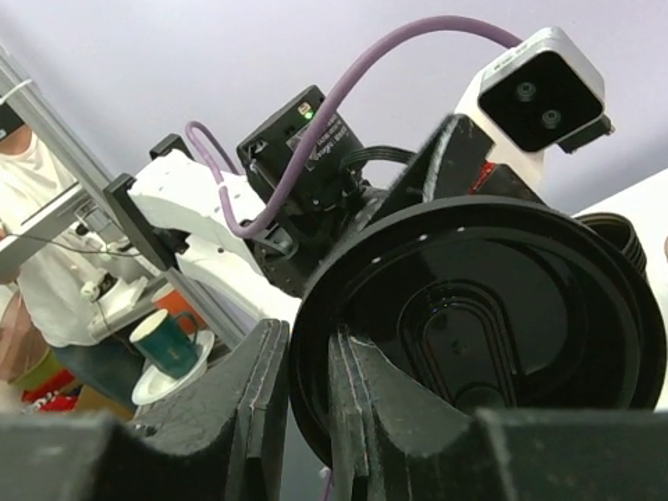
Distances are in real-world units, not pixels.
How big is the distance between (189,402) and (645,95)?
769 mm

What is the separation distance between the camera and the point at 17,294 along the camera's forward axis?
2.40 meters

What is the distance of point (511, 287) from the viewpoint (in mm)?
139

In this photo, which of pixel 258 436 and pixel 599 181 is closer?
pixel 258 436

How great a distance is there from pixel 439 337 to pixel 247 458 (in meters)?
0.08

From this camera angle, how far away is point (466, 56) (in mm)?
681

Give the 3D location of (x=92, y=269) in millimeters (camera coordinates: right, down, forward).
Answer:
(-639, 50, 1419)

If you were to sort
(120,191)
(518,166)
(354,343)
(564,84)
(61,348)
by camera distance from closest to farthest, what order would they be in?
(354,343) → (564,84) → (518,166) → (120,191) → (61,348)

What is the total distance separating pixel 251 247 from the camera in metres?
0.40

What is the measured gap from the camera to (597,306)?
136 mm

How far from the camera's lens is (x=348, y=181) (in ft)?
1.02

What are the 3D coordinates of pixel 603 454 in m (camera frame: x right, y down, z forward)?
(0.015, 0.012, 0.032)

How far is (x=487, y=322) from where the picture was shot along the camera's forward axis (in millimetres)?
142

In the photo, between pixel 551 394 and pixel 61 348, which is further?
pixel 61 348

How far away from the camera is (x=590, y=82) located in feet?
0.77

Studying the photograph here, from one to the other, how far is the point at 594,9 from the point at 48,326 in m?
1.43

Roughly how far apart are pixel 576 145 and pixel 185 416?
0.24 metres

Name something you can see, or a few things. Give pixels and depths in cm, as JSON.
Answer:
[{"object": "round black lid", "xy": [480, 317], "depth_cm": 14.1}]
